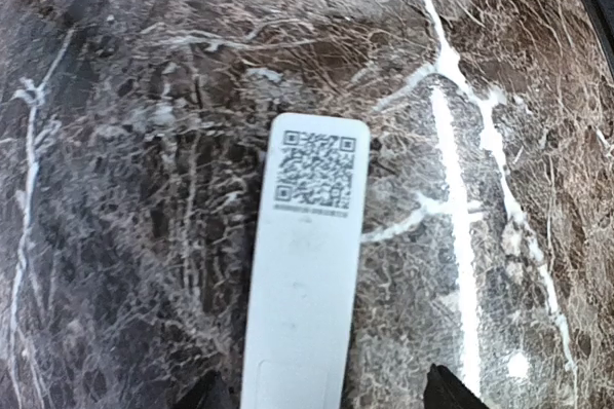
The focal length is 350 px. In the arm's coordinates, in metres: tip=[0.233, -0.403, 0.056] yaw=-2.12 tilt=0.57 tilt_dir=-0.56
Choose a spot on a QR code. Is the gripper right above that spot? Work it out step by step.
QR code: pixel (315, 169)
Going straight down, the gripper lands at: (327, 368)
Offset right in the image ~ -0.003 m
Offset up in the image ~ 0.068 m
Image right, in the arm's axes = (cos(yaw), sin(yaw)) = (cos(-2.12), sin(-2.12)) = (-0.522, -0.853)
Image up, in the arm's axes = (-sin(yaw), cos(yaw)) = (0.853, -0.522)
Move = offset right * image right + offset up * image up = -0.003 * (-0.522, -0.853) + 0.068 * (0.853, -0.522) = (0.060, -0.033) m
New position = tip + move = (0.233, -0.403) + (0.060, -0.033) = (0.293, -0.436) m
Distance to move = sqrt(0.060**2 + (-0.033)**2) = 0.068 m
Lined up (within 0.02 m)? 0.068 >= 0.02, so no
